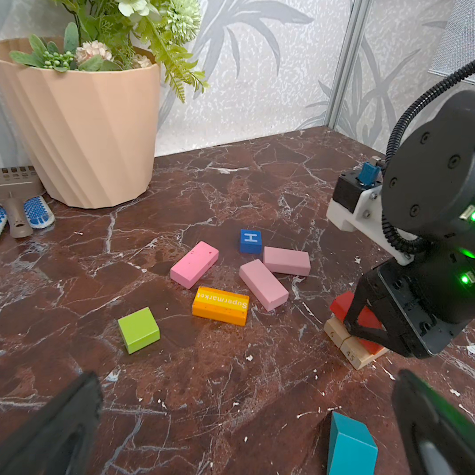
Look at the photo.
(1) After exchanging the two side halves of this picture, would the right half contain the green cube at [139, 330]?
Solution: yes
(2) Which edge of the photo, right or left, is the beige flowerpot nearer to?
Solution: left
